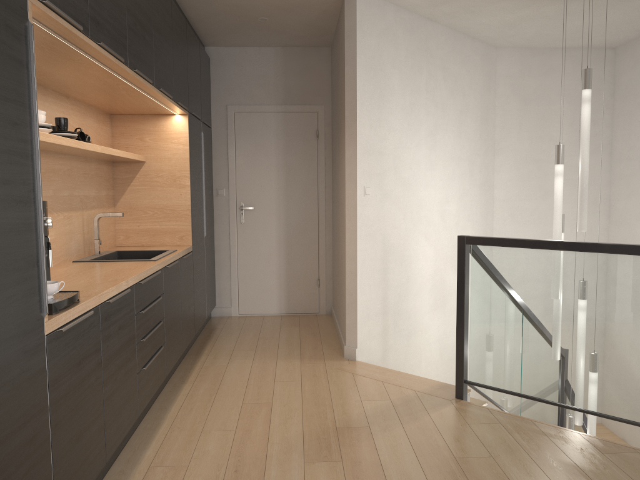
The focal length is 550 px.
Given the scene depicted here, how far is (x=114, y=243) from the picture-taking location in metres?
4.32

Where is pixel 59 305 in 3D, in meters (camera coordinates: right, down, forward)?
(-0.93, 0.23, 1.97)

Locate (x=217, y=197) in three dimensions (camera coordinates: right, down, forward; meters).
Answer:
(-1.03, -0.43, 5.60)

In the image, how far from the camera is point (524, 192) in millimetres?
5731

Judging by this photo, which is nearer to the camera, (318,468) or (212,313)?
(318,468)

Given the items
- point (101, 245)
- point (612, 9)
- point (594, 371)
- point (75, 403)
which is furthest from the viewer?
point (612, 9)

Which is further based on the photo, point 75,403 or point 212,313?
point 212,313

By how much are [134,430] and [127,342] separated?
1.92 ft

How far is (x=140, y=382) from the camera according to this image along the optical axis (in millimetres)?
2907

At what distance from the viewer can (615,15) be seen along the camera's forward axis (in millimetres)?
4589

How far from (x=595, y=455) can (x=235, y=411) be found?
1.90 m

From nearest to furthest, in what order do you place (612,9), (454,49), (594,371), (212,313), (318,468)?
(318,468), (594,371), (612,9), (454,49), (212,313)

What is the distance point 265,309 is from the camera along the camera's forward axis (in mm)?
5713

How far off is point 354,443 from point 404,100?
2.74m

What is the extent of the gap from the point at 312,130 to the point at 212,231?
1.42 metres

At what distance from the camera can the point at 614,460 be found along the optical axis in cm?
260

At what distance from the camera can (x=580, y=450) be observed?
8.87 ft

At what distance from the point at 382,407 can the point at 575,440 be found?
1.03 meters

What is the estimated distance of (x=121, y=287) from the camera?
2.62 metres

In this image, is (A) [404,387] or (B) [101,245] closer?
(A) [404,387]

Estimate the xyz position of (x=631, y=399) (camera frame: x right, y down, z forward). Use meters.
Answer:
(1.55, 0.79, 2.76)

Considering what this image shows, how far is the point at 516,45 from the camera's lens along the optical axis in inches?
217

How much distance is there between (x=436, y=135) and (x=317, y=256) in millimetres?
1731
